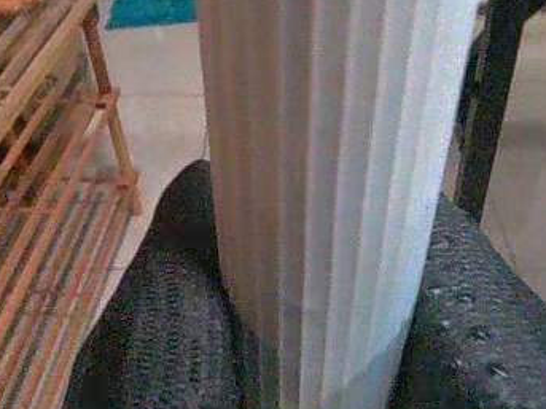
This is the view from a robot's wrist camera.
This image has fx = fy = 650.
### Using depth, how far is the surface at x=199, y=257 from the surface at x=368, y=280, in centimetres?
1.9 cm

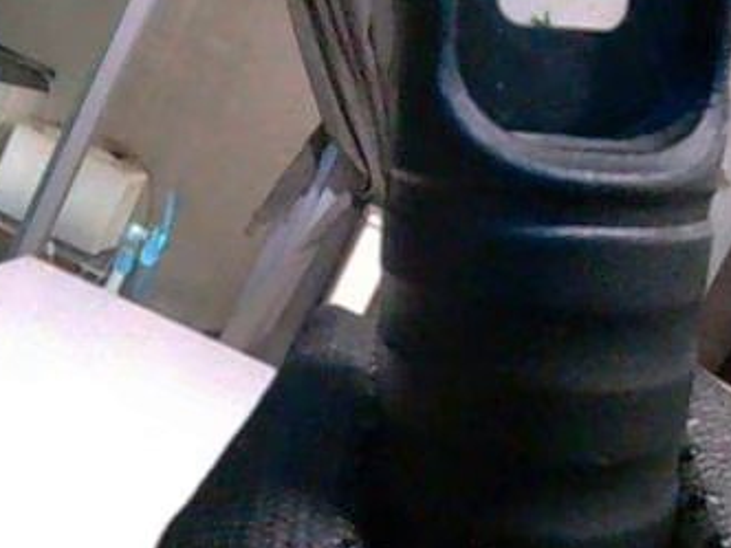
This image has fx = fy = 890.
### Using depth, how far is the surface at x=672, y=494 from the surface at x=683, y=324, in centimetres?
1.3 cm

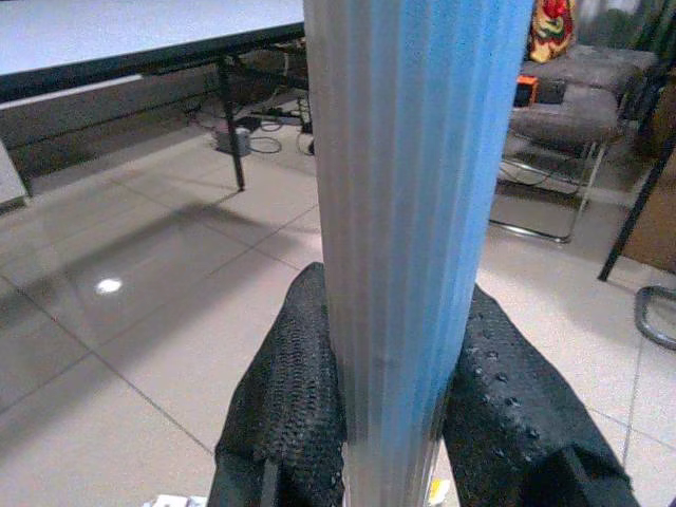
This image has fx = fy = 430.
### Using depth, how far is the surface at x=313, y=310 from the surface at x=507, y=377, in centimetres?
3.2 cm

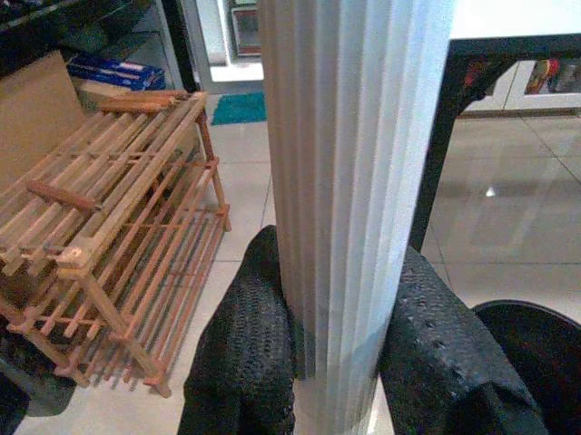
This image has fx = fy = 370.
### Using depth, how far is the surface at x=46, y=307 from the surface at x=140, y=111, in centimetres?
47.2 cm

